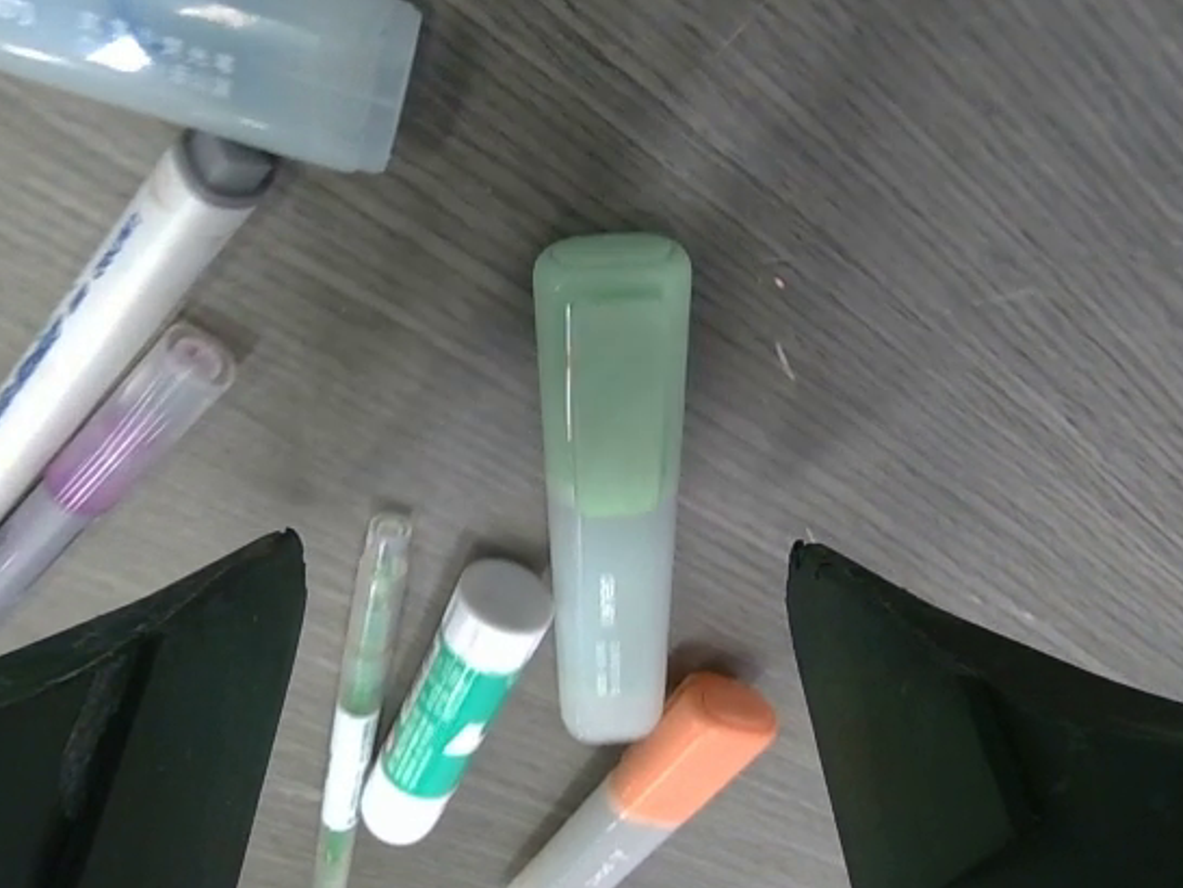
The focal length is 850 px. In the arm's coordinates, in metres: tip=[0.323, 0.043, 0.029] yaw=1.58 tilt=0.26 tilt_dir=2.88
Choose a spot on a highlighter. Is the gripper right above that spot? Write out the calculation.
Highlighter: at (716, 728)
Where the gripper would land: (539, 531)
Offset right in the picture ≈ 0.038 m
Offset up in the picture ≈ -0.053 m
Picture right, in the arm's axes = (cos(yaw), sin(yaw)) = (cos(1.58), sin(1.58)) = (-0.009, 1.000)
Picture up, in the arm's axes = (-sin(yaw), cos(yaw)) = (-1.000, -0.009)
Move = offset right * picture right + offset up * picture up = 0.038 * (-0.009, 1.000) + (-0.053) * (-1.000, -0.009) = (0.053, 0.038) m
Target = tip + move = (0.323, 0.043) + (0.053, 0.038) = (0.376, 0.081) m
Length of the move = sqrt(0.053^2 + 0.038^2) = 0.065 m
Lined up (within 0.02 m)? 0.065 >= 0.02, so no
